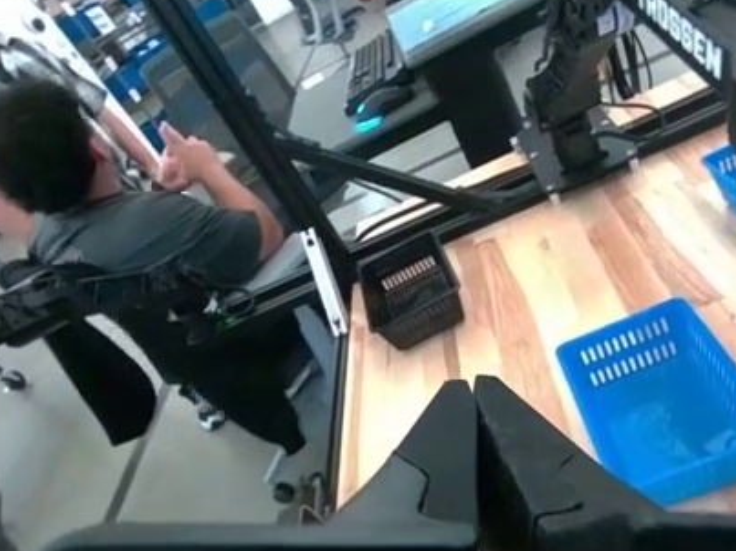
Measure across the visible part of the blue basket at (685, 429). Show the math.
Physical span ~ 15.2 cm
Edge pixels: (638, 315), (710, 490)
Span in pixels = sqrt((710 - 638)**2 + (490 - 315)**2) = 189 px
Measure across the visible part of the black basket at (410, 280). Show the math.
Physical span ~ 12.1 cm
Edge pixels: (367, 314), (452, 272)
Span in pixels = sqrt((452 - 367)**2 + (314 - 272)**2) = 95 px
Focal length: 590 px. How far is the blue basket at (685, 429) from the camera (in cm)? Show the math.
Depth = focal length * physical span / span in pixels = 590 * 15.2 / 189 = 47.4 cm
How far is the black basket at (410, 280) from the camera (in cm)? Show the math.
Depth = focal length * physical span / span in pixels = 590 * 12.1 / 95 = 75.1 cm
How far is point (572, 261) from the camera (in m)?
0.688
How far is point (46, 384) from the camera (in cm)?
356.9
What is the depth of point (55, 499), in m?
2.544
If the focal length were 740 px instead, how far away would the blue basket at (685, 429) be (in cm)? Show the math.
Depth = focal length * physical span / span in pixels = 740 * 15.2 / 189 = 59.5 cm
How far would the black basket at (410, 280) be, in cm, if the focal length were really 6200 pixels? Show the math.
Depth = focal length * physical span / span in pixels = 6200 * 12.1 / 95 = 789.7 cm
